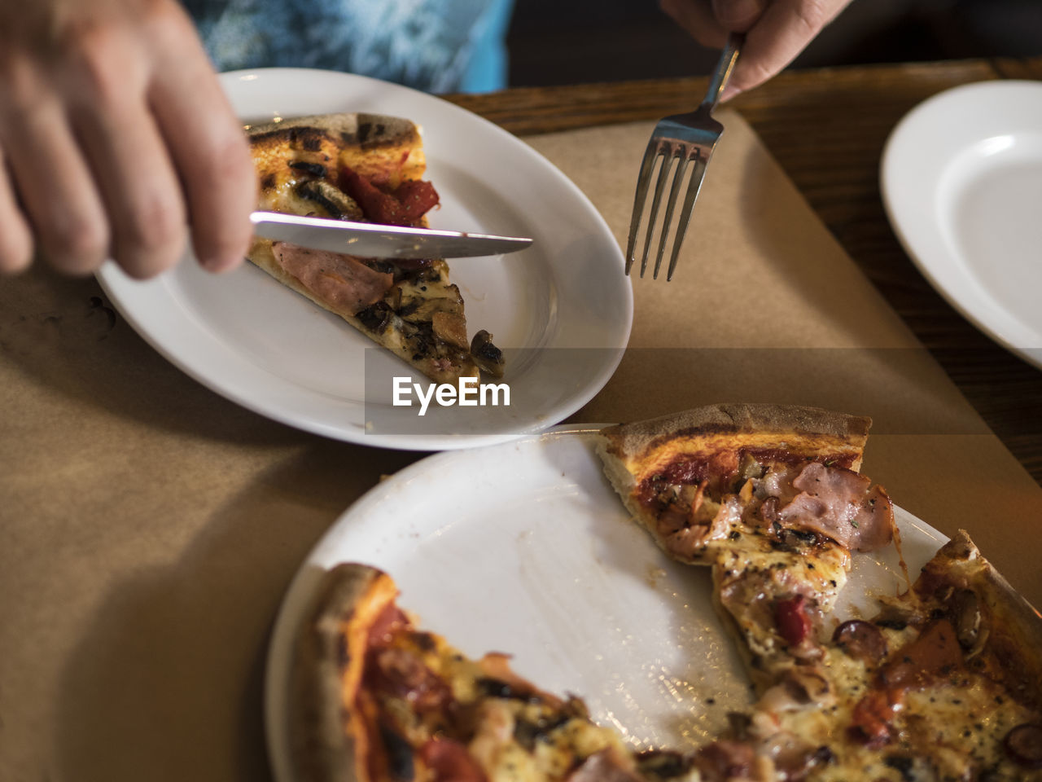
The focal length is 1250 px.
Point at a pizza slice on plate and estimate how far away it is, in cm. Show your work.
Pixel: (755, 513)
Endpoints: (655, 419), (837, 595)
Size in the image = sqrt((837 - 655)**2 + (595 - 419)**2) = 253 px
Physical size ~ 9.9 cm
Distance = focal length * physical size / size in the image = 1250 * 9.9 / 253 = 48.9 cm
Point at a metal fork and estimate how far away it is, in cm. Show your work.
Pixel: (683, 150)
Endpoints: (641, 275), (733, 33)
Size in the image = sqrt((733 - 641)**2 + (275 - 33)**2) = 259 px
Physical size ~ 11.5 cm
Distance = focal length * physical size / size in the image = 1250 * 11.5 / 259 = 55.5 cm
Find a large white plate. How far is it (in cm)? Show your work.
Pixel: (498, 294)
Endpoints: (123, 311), (628, 278)
Size in the image = sqrt((628 - 123)**2 + (311 - 278)**2) = 506 px
Physical size ~ 21.5 cm
Distance = focal length * physical size / size in the image = 1250 * 21.5 / 506 = 53.1 cm
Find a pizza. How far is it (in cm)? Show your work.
Pixel: (372, 195)
Endpoints: (291, 120), (456, 379)
Size in the image = sqrt((456 - 291)**2 + (379 - 120)**2) = 307 px
Physical size ~ 14.0 cm
Distance = focal length * physical size / size in the image = 1250 * 14.0 / 307 = 57.0 cm
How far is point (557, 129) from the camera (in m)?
0.670
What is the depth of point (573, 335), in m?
0.536
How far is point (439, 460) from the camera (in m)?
0.470
